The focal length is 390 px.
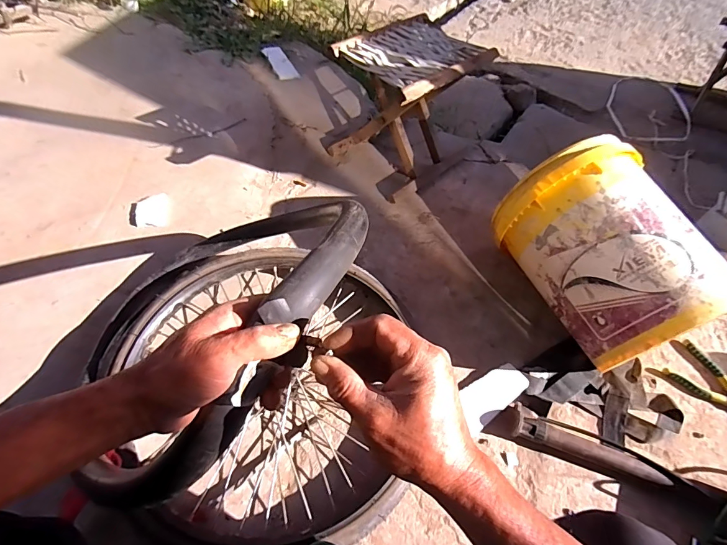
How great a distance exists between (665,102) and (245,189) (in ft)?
5.96

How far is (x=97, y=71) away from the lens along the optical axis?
129.5cm

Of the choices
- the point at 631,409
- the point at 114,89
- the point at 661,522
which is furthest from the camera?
the point at 114,89

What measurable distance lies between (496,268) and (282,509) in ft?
2.18

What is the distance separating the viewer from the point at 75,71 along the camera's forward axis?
49.22 inches

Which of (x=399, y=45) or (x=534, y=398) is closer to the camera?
(x=534, y=398)

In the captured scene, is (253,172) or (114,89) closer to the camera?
(253,172)

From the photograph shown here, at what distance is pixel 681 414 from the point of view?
0.73 meters

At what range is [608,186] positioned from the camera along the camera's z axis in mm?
683

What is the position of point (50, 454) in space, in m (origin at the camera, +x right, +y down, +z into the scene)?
(-0.196, 0.114, 0.243)

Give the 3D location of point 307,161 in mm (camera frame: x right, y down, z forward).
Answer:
(-162, -322, 1145)

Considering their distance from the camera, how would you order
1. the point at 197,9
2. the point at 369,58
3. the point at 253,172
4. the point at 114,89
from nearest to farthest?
the point at 369,58, the point at 253,172, the point at 114,89, the point at 197,9

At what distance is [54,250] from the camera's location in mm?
888

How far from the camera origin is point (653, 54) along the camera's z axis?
6.259 ft

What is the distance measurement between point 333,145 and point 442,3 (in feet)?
5.45

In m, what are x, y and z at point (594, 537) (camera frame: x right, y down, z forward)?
(0.189, 0.217, 0.311)

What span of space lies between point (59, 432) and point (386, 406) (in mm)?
208

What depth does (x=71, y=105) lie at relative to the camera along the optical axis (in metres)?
1.22

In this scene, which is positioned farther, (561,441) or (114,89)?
(114,89)

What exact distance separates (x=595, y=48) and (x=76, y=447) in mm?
2450

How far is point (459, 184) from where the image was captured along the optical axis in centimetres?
109.5

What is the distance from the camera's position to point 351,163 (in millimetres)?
1145
